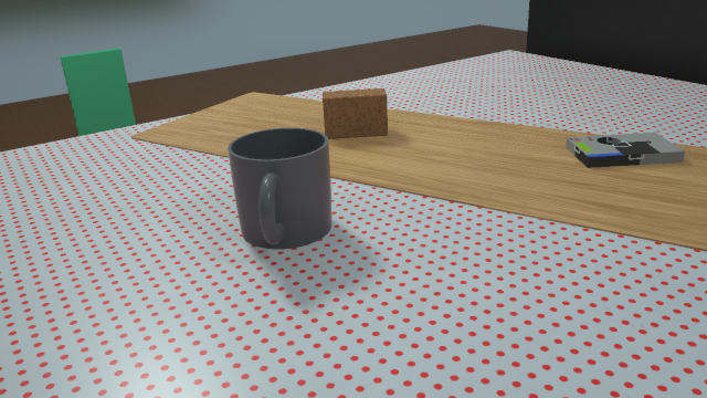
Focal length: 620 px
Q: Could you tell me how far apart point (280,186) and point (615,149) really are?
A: Approximately 32.5 cm
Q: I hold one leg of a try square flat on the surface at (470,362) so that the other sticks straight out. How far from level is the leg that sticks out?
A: Approximately 90°
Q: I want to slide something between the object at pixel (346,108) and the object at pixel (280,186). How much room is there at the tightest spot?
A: Approximately 17.0 cm
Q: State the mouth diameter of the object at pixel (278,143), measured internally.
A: Approximately 6.9 cm
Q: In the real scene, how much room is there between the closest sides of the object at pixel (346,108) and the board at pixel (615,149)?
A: Approximately 18.3 cm
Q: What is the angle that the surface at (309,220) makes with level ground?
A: Approximately 87°
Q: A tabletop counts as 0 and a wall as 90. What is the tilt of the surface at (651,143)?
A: Approximately 0°
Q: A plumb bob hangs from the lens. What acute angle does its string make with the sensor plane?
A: Approximately 24°
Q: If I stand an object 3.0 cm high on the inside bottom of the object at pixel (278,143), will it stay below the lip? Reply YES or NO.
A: YES
